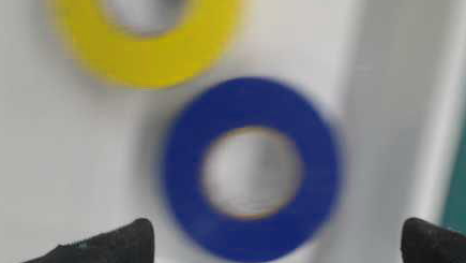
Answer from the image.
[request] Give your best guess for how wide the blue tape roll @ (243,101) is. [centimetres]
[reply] 7.0 centimetres
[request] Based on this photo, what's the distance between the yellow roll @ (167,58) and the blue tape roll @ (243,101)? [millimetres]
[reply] 34 millimetres
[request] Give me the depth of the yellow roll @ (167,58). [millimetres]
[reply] 264 millimetres
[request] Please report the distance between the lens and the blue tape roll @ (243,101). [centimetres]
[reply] 26.6 centimetres
